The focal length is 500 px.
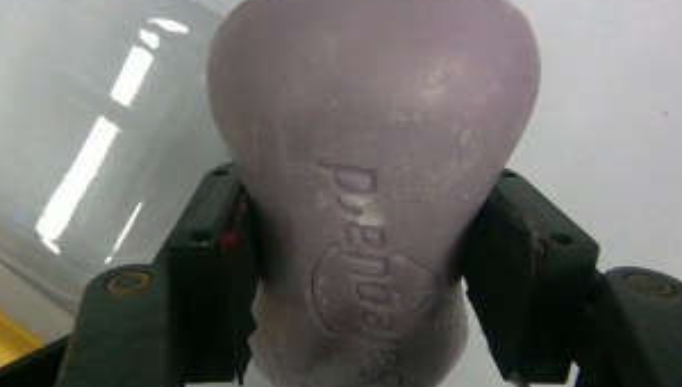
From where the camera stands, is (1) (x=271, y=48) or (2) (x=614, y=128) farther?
(2) (x=614, y=128)

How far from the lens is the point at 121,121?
152 millimetres

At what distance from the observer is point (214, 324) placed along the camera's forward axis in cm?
7.3

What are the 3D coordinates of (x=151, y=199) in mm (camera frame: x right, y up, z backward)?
(-61, -2, -155)

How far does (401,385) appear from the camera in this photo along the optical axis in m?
0.093

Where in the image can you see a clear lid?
(3, 103)

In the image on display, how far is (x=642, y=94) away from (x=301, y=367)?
0.135 metres

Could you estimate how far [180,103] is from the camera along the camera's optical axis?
0.152 m

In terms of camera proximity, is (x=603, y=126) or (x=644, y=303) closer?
(x=644, y=303)

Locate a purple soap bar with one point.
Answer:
(371, 185)

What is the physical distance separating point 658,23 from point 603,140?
0.126 feet

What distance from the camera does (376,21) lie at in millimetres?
69

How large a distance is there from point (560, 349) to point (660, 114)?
4.50 inches

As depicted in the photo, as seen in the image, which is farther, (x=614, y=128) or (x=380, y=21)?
(x=614, y=128)

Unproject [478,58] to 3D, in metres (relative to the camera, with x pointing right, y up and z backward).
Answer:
(0.019, 0.019, -0.071)

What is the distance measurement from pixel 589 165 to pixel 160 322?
0.466 feet

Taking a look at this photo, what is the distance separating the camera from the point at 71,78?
0.151 m

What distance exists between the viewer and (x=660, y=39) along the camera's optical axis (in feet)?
0.509

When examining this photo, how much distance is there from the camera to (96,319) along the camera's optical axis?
0.062m
